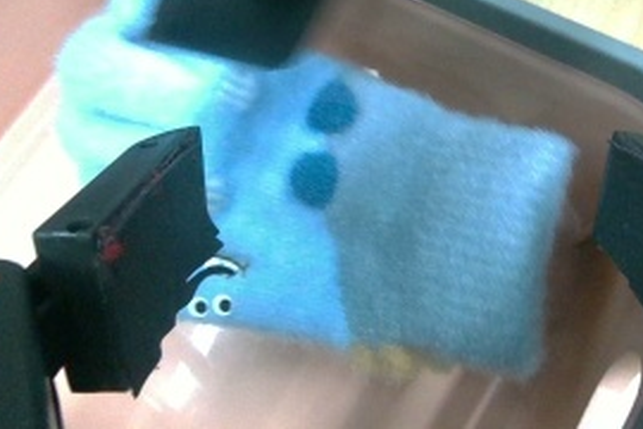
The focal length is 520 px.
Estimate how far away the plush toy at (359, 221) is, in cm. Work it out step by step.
True size ≈ 12.7 cm
Edges: (62, 98), (541, 297)
Apparent size = √((541 - 62)² + (297 - 98)²) = 519 px
Distance = focal length × true size / apparent size = 520 × 12.7 / 519 = 12.7 cm
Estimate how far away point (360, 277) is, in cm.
12.6
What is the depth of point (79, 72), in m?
0.13
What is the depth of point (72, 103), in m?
0.13
